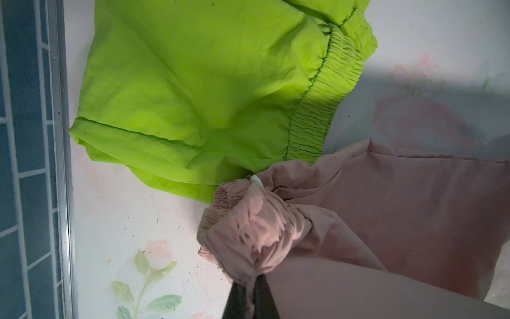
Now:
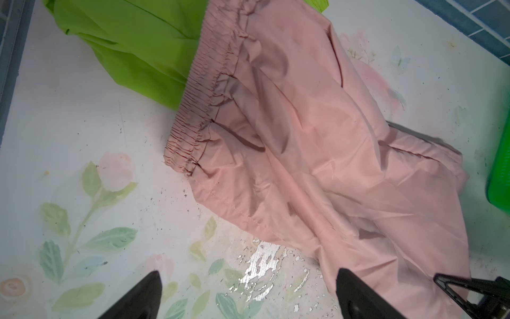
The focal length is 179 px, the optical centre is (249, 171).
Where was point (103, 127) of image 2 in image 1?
[143, 220]
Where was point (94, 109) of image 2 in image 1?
[134, 207]
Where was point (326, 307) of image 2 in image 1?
out of view
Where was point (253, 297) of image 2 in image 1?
out of view
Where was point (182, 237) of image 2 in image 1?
[218, 299]
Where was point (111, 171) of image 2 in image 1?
[155, 254]
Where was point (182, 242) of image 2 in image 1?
[218, 303]
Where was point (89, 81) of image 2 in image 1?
[126, 184]
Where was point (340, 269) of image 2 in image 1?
on the gripper
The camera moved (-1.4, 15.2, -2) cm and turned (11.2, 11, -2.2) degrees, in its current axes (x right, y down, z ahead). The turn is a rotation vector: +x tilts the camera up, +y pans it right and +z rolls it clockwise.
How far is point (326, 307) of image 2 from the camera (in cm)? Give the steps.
Match in image 1: out of view, so can't triangulate
Depth by eye ≈ 32.5 cm
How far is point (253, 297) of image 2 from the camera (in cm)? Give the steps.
Match in image 1: out of view, so can't triangulate
Depth by eye ≈ 28.5 cm
